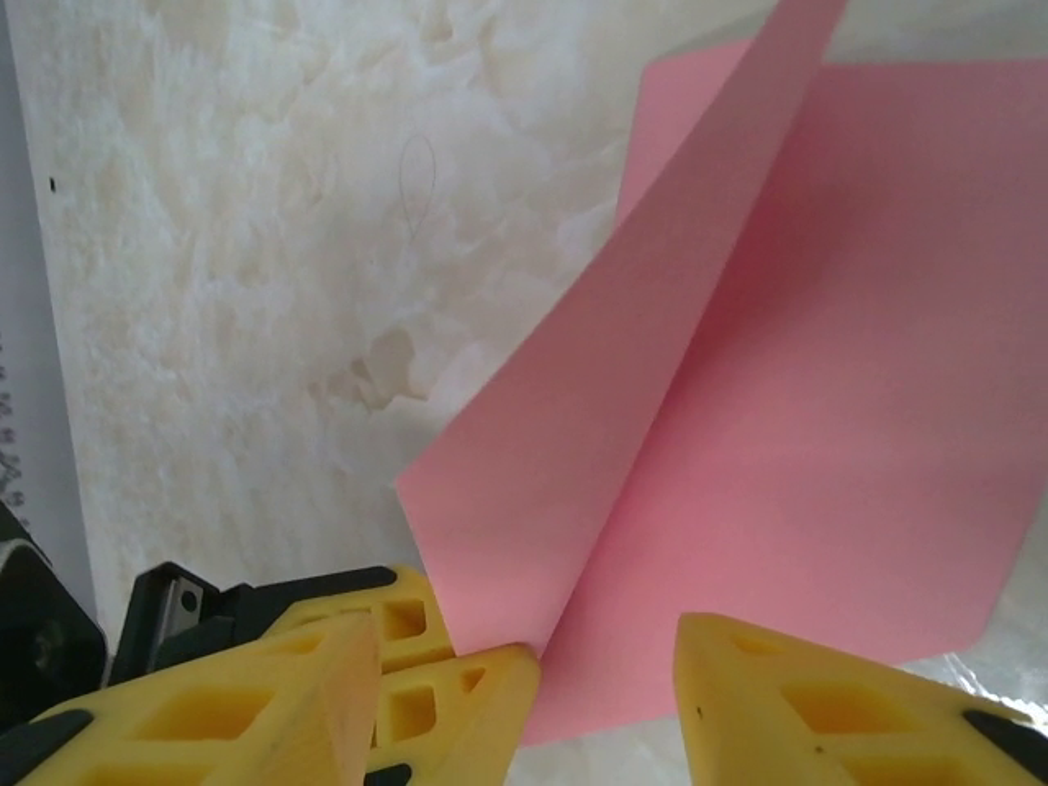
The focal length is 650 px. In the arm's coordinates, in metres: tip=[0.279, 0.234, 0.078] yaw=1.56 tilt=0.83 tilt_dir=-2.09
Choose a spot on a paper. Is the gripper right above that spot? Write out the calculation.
Paper: pixel (831, 483)
Spot straight below the gripper: (736, 541)
Offset right in the picture: about 0.019 m
Offset up in the picture: about 0.015 m
Picture right, in the arm's axes = (cos(yaw), sin(yaw)) = (cos(1.56), sin(1.56)) = (0.011, 1.000)
Picture up, in the arm's axes = (-sin(yaw), cos(yaw)) = (-1.000, 0.011)
Move = offset right * picture right + offset up * picture up = 0.019 * (0.011, 1.000) + 0.015 * (-1.000, 0.011) = (-0.015, 0.019) m
Goal = tip + move = (0.279, 0.234) + (-0.015, 0.019) = (0.264, 0.253) m
Length of the move = sqrt((-0.015)^2 + 0.019^2) = 0.024 m
Lined up (within 0.02 m)? 0.024 >= 0.02, so no
